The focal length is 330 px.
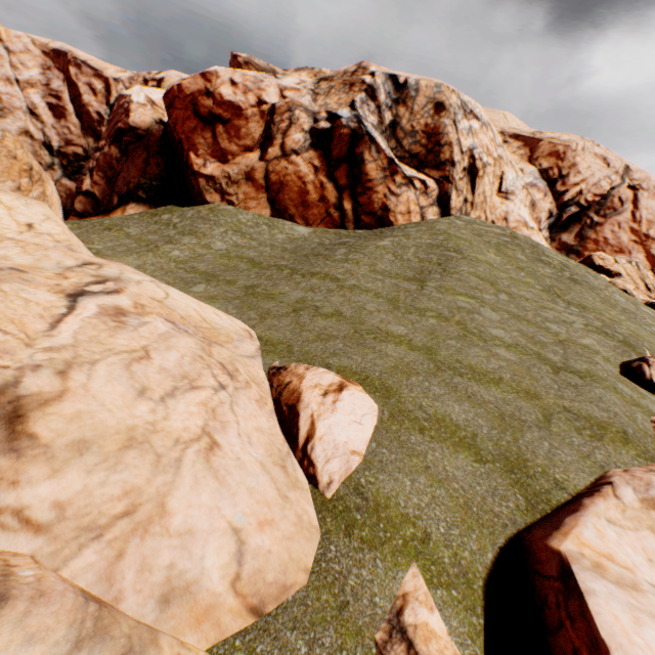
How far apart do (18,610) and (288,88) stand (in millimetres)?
34176

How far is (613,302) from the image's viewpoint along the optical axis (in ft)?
69.4

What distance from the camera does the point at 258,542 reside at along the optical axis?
470cm

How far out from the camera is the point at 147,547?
171 inches

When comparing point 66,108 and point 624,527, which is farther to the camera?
point 66,108

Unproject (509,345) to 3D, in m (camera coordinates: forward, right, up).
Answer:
(12.15, 6.74, -0.66)

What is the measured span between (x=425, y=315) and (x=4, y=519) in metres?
12.8

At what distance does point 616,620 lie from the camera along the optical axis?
3.87m

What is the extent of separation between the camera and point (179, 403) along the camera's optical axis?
6.08 m

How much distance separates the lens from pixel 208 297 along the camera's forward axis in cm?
1473

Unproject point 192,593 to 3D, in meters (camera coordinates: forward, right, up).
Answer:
(4.20, -1.73, -3.41)

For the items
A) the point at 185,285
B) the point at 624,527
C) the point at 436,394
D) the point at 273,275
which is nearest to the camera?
the point at 624,527

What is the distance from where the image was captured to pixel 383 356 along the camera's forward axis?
34.0 feet

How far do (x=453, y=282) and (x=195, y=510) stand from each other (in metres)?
15.7

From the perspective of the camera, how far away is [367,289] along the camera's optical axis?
621 inches

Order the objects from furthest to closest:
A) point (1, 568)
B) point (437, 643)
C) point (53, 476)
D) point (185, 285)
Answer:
1. point (185, 285)
2. point (53, 476)
3. point (437, 643)
4. point (1, 568)

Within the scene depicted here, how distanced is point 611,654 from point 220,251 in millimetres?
22238

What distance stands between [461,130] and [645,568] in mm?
32938

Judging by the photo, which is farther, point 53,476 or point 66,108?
point 66,108

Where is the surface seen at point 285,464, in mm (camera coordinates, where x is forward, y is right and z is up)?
(6273, -814, -2617)

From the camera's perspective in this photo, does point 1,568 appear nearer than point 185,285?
Yes

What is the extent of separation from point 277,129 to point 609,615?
103 feet

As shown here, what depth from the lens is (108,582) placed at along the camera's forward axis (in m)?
4.07
